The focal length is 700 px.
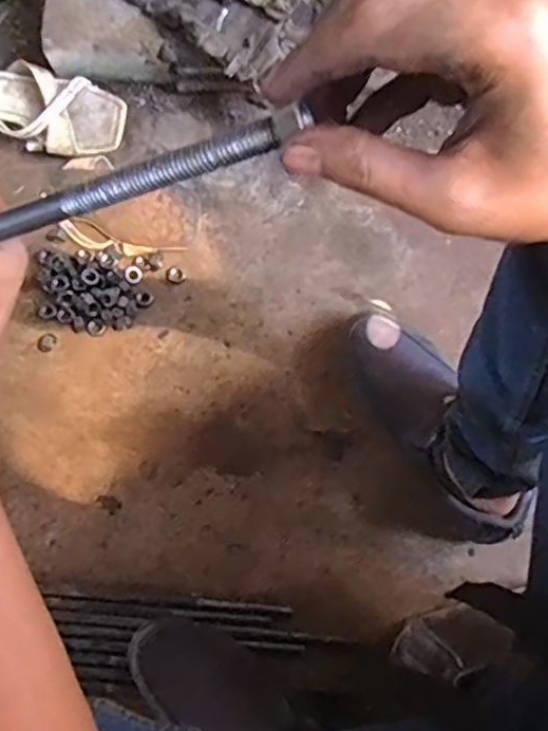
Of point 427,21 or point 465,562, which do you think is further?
point 465,562

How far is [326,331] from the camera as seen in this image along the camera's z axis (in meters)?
0.782

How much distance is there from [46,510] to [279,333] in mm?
316

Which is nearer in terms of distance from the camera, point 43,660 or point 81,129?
point 43,660

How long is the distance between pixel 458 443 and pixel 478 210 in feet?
1.403

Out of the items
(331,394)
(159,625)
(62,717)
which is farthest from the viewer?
(331,394)

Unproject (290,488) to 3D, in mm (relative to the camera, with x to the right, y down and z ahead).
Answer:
(18, 132, 749)

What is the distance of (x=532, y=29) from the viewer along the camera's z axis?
0.194m

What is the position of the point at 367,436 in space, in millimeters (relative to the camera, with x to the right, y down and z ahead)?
(102, 77, 758)

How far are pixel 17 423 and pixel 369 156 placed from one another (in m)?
0.623

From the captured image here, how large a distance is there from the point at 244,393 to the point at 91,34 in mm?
437

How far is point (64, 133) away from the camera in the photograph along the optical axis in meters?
0.803

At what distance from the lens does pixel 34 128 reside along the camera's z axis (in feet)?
2.623

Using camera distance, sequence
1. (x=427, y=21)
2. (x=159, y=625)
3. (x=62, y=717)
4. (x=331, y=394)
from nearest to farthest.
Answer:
1. (x=427, y=21)
2. (x=62, y=717)
3. (x=159, y=625)
4. (x=331, y=394)

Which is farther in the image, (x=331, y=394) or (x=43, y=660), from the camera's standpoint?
(x=331, y=394)

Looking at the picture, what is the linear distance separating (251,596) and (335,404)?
220 millimetres

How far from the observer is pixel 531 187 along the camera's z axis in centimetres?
22.1

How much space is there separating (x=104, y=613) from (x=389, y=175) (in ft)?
1.996

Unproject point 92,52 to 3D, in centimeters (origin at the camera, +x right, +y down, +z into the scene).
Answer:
(-20.5, -35.4, 77.7)

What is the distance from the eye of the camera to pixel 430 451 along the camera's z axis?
0.669 m

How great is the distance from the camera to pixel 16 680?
0.254m

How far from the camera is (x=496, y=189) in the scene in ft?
0.728

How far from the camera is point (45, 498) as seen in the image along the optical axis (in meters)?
0.743
